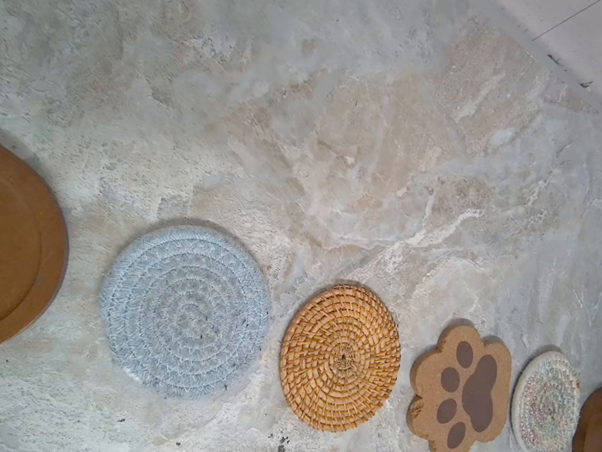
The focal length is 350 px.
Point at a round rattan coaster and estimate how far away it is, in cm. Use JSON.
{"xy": [340, 357], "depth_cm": 27.0}
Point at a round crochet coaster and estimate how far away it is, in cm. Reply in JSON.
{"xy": [183, 289], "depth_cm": 22.3}
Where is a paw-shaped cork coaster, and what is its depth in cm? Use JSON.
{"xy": [459, 405], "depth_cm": 31.7}
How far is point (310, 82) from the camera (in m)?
0.255
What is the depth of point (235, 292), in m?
0.236
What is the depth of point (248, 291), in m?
0.239
